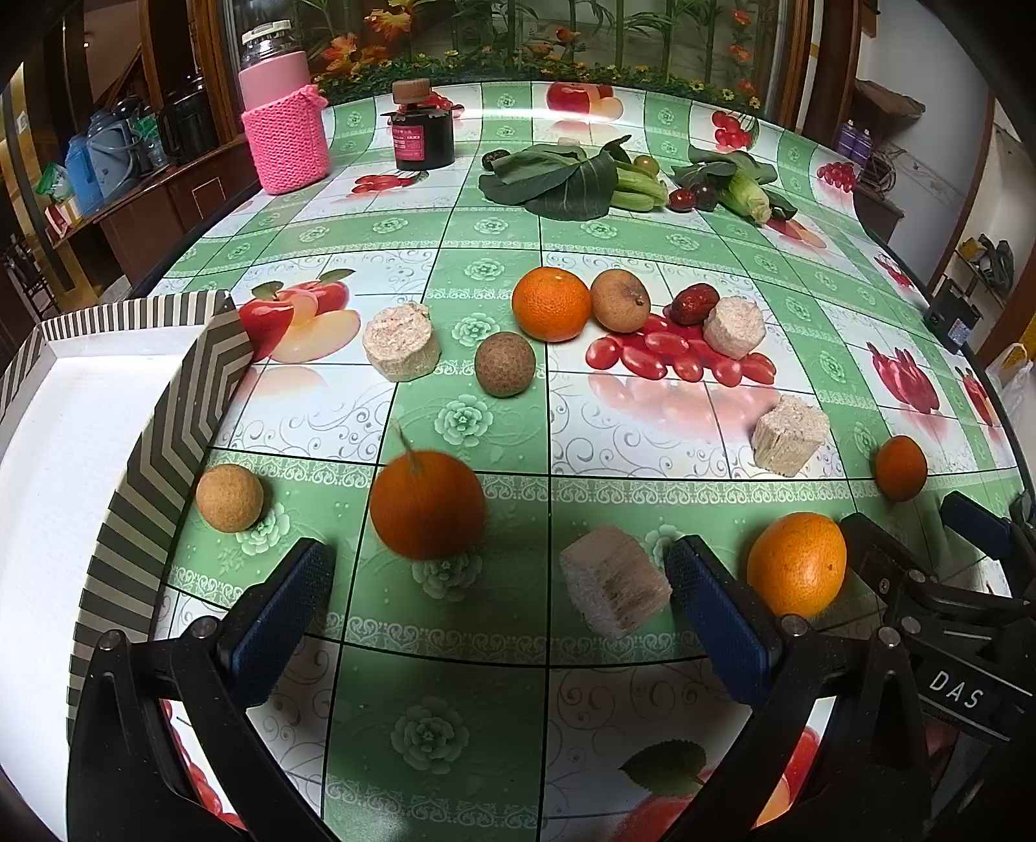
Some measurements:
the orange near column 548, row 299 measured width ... 3.1cm
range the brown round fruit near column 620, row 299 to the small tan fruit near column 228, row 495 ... 15.9cm
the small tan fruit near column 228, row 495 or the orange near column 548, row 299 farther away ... the orange
